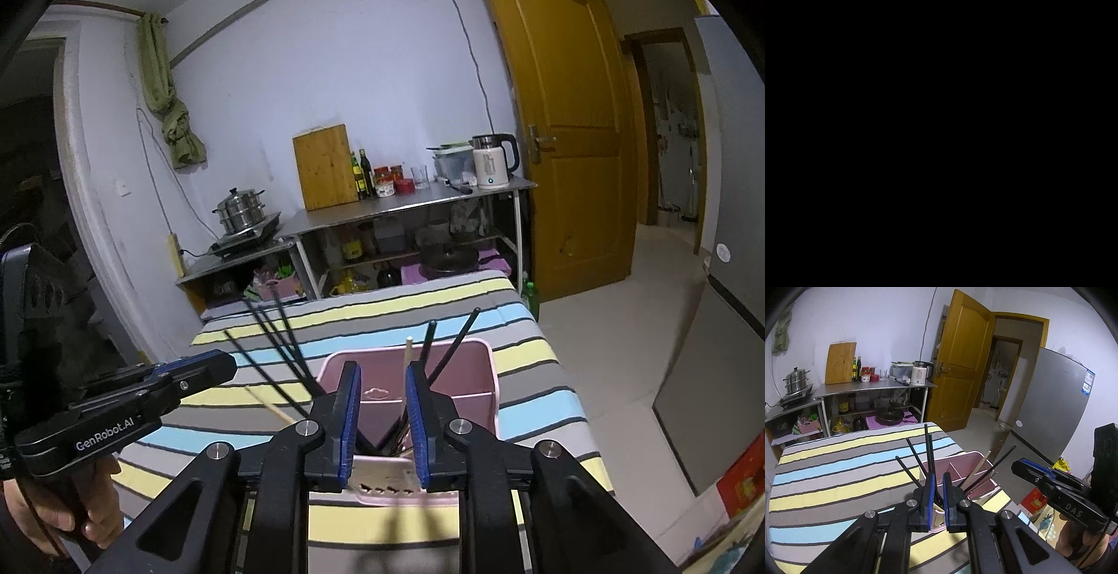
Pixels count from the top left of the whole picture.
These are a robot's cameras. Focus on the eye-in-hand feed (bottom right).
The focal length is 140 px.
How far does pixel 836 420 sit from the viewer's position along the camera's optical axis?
45.65 inches

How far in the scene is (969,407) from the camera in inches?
80.94

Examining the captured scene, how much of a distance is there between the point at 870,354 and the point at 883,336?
246mm

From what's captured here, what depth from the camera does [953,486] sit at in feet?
0.321

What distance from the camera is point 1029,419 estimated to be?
88.2 cm

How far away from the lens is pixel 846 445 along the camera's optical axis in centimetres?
41.6

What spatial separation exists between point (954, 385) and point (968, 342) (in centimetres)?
60.4

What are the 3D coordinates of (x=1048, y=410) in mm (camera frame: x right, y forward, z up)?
(793, 737, 223)

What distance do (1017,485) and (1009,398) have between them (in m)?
2.189

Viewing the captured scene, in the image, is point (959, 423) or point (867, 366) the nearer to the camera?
point (867, 366)

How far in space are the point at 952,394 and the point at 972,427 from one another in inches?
36.08

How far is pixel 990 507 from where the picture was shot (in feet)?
1.101

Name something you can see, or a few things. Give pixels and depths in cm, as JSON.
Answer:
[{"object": "striped tablecloth", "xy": [831, 474], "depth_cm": 30.1}, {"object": "pink utensil holder", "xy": [972, 461], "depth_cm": 31.3}]

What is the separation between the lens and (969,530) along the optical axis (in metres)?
0.060

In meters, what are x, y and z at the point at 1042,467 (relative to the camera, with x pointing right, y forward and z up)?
(0.142, 0.144, -0.036)

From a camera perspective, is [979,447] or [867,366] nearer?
[867,366]

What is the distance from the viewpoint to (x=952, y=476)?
277 mm

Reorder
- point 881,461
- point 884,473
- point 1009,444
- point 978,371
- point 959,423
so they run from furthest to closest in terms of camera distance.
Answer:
1. point 959,423
2. point 978,371
3. point 1009,444
4. point 881,461
5. point 884,473
